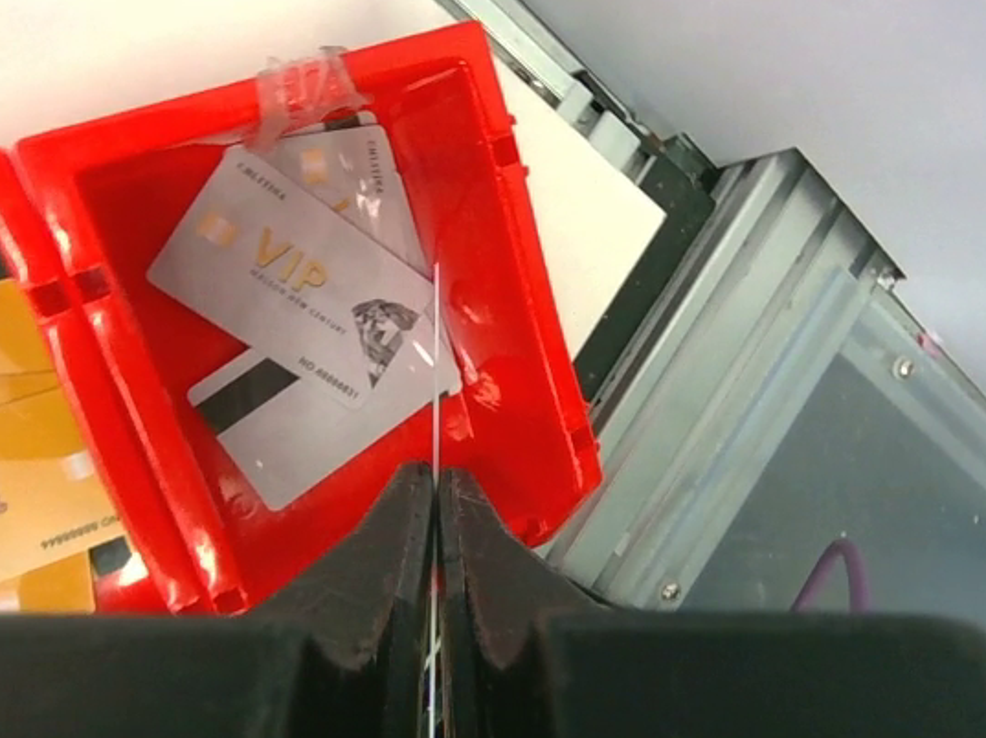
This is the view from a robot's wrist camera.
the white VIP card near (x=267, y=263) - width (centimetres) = 5
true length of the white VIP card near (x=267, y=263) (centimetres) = 9
